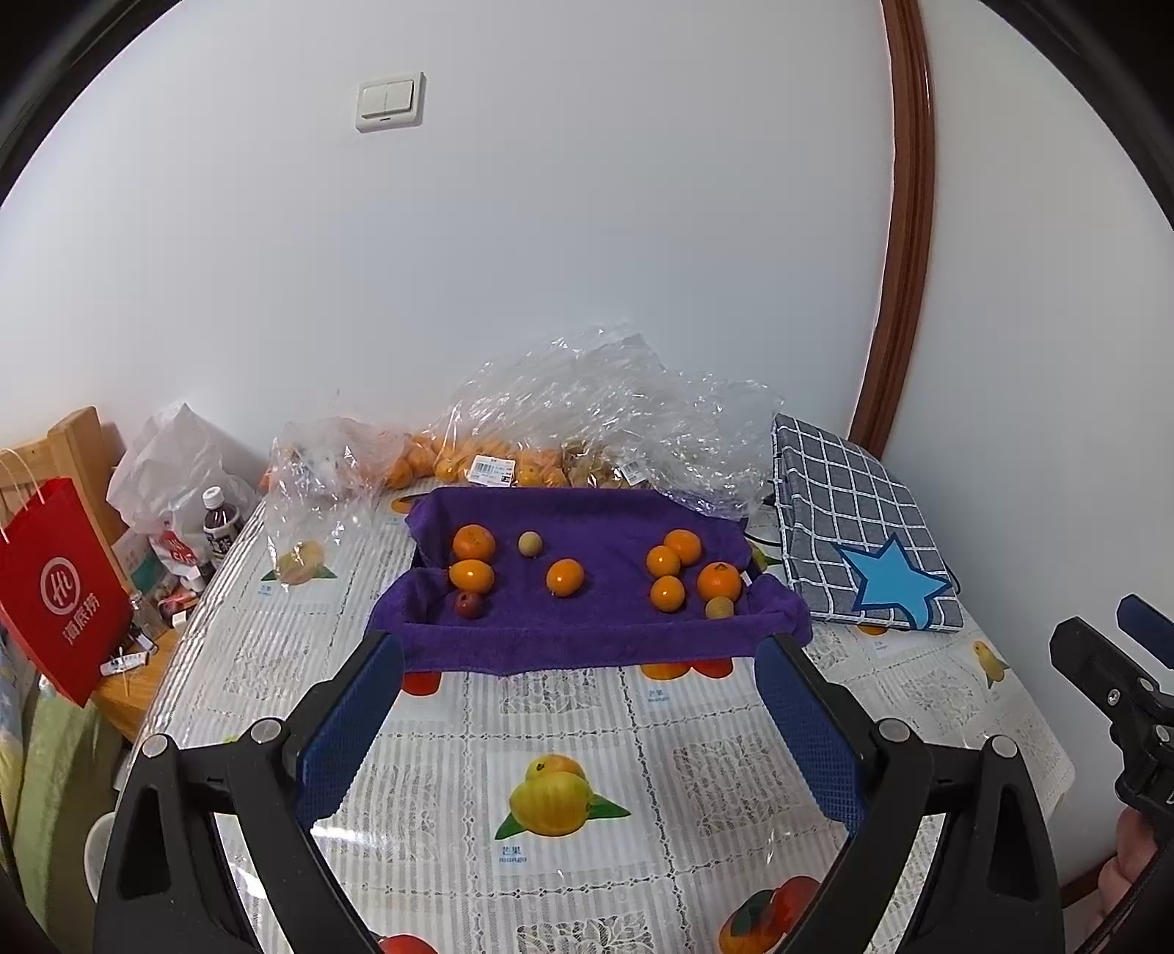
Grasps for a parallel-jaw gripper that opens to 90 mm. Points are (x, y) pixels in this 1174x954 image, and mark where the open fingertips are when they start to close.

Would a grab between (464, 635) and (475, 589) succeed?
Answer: No

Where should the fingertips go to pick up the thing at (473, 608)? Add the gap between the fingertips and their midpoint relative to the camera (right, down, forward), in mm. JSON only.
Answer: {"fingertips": [[438, 616], [503, 608]], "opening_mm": 58, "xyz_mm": [-96, 91, 384]}

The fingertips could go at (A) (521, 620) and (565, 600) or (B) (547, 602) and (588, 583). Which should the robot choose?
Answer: B

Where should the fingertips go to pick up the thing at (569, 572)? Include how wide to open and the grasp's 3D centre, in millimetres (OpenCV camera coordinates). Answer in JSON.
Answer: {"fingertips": [[530, 586], [598, 589]], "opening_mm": 64, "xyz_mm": [-15, 74, 418]}

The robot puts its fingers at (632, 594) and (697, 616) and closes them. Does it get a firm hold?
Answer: Yes

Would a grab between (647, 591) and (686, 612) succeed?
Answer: Yes

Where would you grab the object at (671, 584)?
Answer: [[638, 597], [692, 611]]

